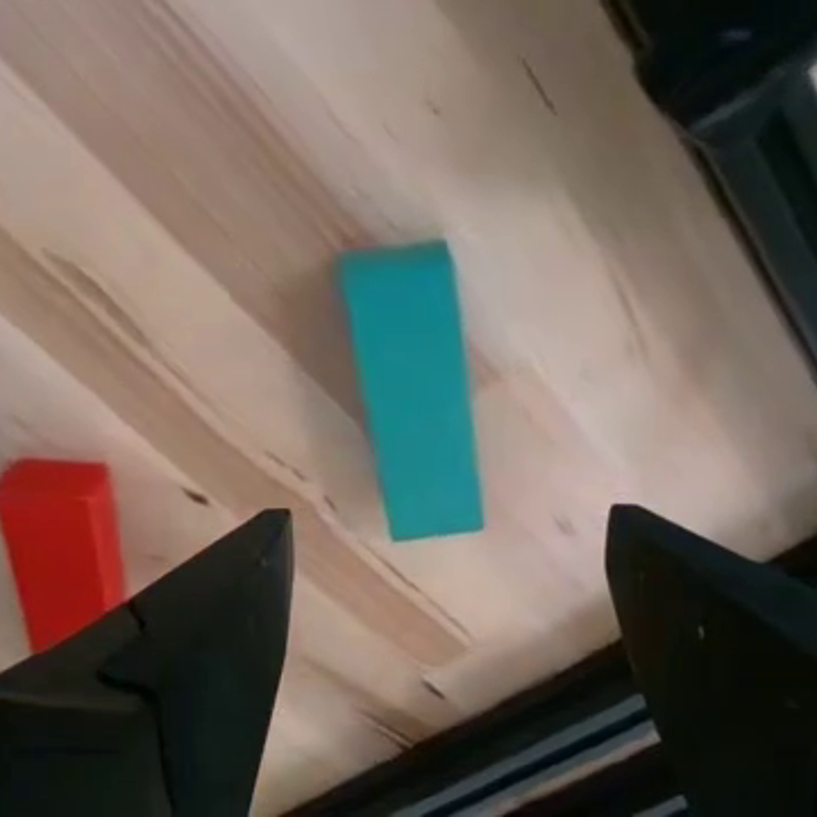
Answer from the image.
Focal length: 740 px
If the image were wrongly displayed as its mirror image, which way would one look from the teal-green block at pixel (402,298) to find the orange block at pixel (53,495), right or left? Right
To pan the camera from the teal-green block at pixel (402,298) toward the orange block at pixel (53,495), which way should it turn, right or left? Left
